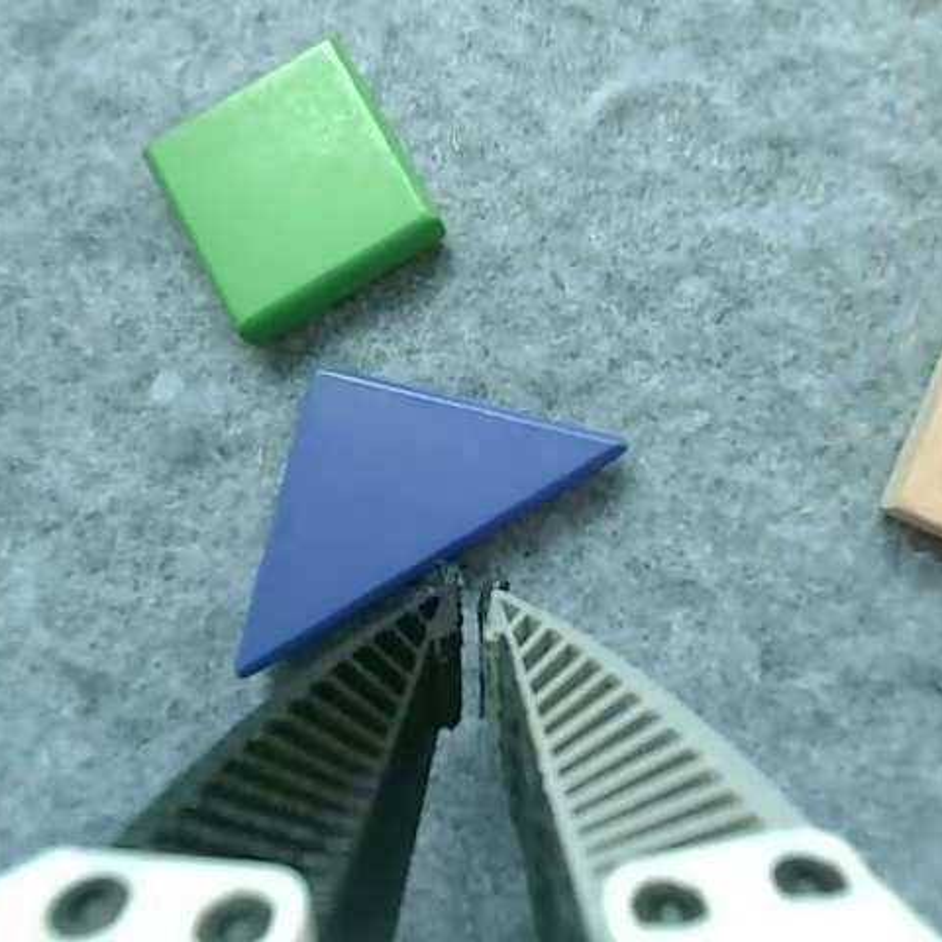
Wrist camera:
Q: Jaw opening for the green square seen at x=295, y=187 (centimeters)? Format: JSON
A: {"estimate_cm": 3.5}
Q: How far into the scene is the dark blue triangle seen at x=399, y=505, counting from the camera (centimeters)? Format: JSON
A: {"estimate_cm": 12.7}
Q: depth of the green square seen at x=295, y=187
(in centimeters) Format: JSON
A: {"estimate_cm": 13.4}
